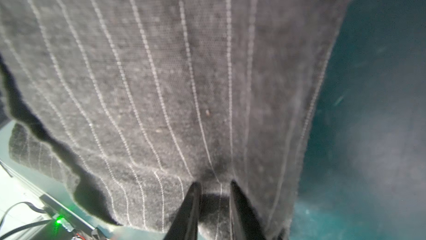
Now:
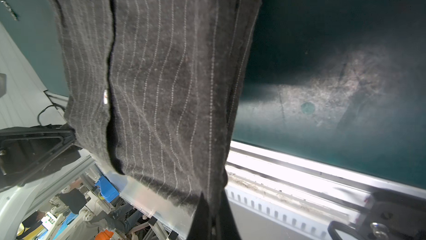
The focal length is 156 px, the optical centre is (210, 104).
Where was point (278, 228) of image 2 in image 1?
out of view
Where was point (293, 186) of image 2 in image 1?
out of view
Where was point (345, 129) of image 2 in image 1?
out of view
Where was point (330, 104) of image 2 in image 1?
out of view
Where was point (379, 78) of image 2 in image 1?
out of view
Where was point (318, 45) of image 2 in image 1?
out of view
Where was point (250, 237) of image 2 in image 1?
out of view
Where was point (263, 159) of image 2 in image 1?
out of view
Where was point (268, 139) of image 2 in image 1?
out of view
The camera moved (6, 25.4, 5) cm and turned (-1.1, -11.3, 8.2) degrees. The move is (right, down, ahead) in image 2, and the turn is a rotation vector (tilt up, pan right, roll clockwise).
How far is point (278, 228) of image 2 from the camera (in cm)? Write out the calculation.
Match in image 1: out of view, so can't triangulate
Depth by eye ≈ 24.0 cm
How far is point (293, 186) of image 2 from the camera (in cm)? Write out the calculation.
Match in image 1: out of view, so can't triangulate
Depth by eye ≈ 18.3 cm
